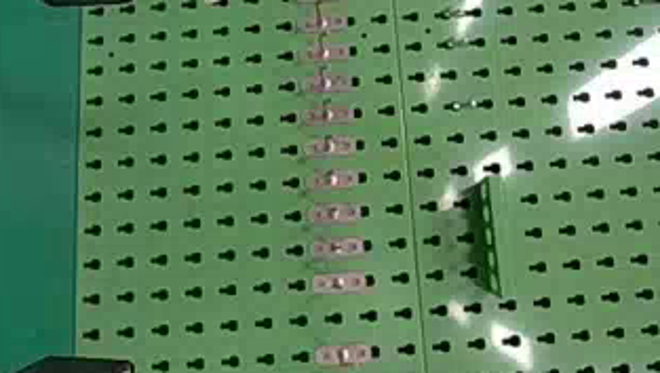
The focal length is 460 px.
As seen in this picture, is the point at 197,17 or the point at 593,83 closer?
the point at 593,83

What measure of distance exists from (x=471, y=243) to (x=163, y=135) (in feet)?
1.60

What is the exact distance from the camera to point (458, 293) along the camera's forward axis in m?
0.64

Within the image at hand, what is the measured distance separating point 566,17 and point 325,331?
604 millimetres

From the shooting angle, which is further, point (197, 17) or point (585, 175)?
point (197, 17)

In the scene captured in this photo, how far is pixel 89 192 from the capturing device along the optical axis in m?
0.70

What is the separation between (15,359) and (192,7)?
552 millimetres

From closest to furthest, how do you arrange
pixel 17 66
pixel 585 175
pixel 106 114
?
pixel 17 66, pixel 585 175, pixel 106 114

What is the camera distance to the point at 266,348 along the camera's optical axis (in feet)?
2.15

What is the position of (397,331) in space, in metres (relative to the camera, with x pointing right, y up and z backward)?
(0.096, -0.207, -0.644)

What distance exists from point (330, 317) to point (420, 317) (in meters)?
0.13

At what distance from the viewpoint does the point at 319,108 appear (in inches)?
27.36

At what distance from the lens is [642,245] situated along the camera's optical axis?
63.2cm

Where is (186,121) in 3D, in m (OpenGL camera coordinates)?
(-0.218, 0.100, -0.709)

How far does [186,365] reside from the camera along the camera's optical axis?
664mm

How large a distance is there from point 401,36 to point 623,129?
1.214ft

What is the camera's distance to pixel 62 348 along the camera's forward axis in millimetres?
653

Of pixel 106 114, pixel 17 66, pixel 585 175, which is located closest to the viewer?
pixel 17 66

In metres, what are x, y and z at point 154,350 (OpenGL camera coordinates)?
(-0.249, -0.235, -0.667)

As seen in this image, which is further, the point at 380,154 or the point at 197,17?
the point at 197,17

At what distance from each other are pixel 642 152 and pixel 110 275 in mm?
809

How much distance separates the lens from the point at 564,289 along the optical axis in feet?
2.08

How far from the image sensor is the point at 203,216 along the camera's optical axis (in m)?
0.69
